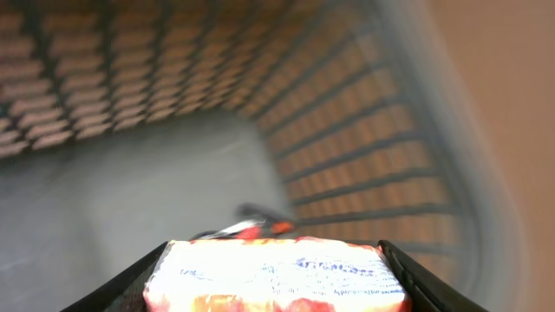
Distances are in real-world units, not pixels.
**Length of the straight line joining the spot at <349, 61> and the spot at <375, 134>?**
The distance is about 78 mm.

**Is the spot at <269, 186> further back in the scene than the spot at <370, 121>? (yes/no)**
yes

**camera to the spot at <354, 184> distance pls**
326 mm.

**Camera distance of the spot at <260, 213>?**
Its depth is about 387 mm.

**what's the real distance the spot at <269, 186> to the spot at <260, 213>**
41 mm or so.

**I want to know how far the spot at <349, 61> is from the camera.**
About 279 mm.

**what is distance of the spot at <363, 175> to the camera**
It's about 312 mm away.

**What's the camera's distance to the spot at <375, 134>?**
It's about 286 mm away.

